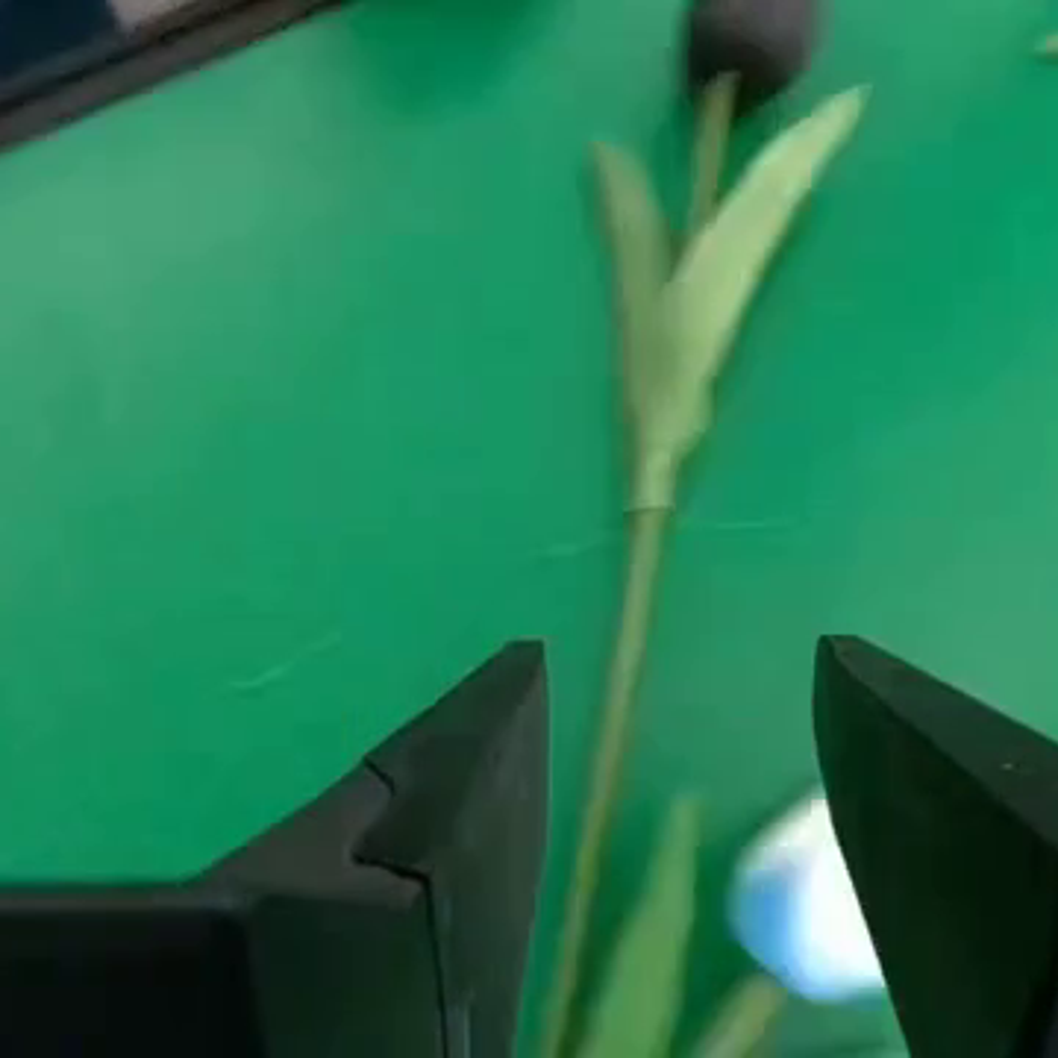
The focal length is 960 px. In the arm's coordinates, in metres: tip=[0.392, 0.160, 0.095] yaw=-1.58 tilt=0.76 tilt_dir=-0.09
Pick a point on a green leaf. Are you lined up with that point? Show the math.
Green leaf: pixel (639, 997)
Where the gripper would land if lowered vertically: (591, 780)
Gap right in the picture ≈ 0.007 m
Gap up in the picture ≈ -0.038 m
Picture right, in the arm's axes = (cos(yaw), sin(yaw)) = (cos(-1.58), sin(-1.58)) = (-0.009, -1.000)
Picture up, in the arm's axes = (-sin(yaw), cos(yaw)) = (1.000, -0.009)
Move = gap right × picture right + gap up × picture up = 0.007 × (-0.009, -1.000) + (-0.038) × (1.000, -0.009) = (-0.038, -0.007) m
Target = tip + move = (0.392, 0.160) + (-0.038, -0.007) = (0.354, 0.153) m
Distance to move = √((-0.038)² + (-0.007)²) = 0.039 m
Lined up (within 0.02 m)? 0.039 ≥ 0.02, so no
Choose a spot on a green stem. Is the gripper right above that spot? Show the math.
Green stem: pixel (715, 98)
Where the gripper would land if lowered vertically: (591, 780)
Gap right in the picture ≈ 0.030 m
Gap up in the picture ≈ 0.164 m
Picture right, in the arm's axes = (cos(yaw), sin(yaw)) = (cos(-1.58), sin(-1.58)) = (-0.009, -1.000)
Picture up, in the arm's axes = (-sin(yaw), cos(yaw)) = (1.000, -0.009)
Move = gap right × picture right + gap up × picture up = 0.030 × (-0.009, -1.000) + 0.164 × (1.000, -0.009) = (0.164, -0.031) m
Target = tip + move = (0.392, 0.160) + (0.164, -0.031) = (0.556, 0.129) m
Distance to move = √(0.164² + (-0.031)²) = 0.167 m
Lined up (within 0.02 m)? 0.167 ≥ 0.02, so no
